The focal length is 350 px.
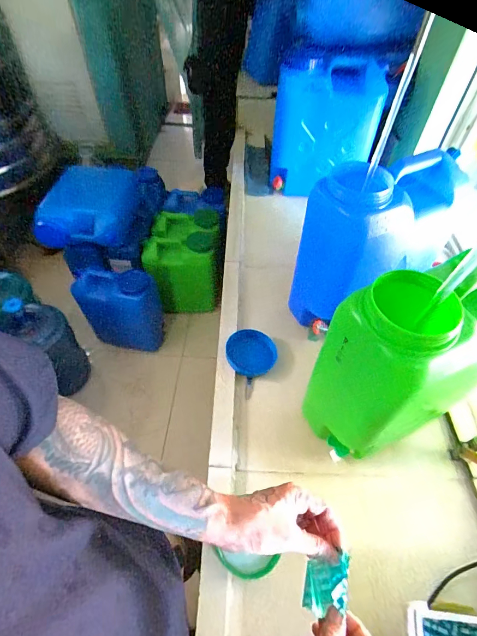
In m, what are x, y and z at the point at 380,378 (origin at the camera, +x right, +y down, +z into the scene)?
(0.197, 0.084, 0.480)

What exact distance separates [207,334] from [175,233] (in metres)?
0.509

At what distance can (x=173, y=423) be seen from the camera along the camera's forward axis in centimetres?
157.4

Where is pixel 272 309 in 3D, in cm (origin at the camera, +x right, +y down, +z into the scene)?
(10.3, -2.7, 104.4)

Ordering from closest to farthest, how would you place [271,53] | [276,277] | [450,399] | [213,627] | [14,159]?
[213,627]
[450,399]
[276,277]
[271,53]
[14,159]

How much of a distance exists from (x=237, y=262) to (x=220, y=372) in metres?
0.382

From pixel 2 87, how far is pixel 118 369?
1.200 meters

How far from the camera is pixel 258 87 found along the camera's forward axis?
1.717m

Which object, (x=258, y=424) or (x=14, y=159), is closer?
(x=258, y=424)

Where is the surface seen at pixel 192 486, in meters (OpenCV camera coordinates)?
(-0.049, 0.180, 0.369)

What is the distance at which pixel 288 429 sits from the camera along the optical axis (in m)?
0.813

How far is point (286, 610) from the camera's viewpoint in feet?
1.903

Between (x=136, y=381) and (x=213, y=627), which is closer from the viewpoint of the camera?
(x=213, y=627)

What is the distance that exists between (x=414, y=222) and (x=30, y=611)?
0.747 m

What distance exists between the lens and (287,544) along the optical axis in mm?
350

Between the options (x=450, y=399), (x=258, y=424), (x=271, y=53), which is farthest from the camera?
(x=271, y=53)

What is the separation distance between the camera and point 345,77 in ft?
3.645

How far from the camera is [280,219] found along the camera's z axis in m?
1.211

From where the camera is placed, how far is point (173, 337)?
1744 millimetres

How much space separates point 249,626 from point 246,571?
8.1 cm

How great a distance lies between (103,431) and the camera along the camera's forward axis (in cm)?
36.6

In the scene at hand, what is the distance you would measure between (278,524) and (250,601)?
370 mm
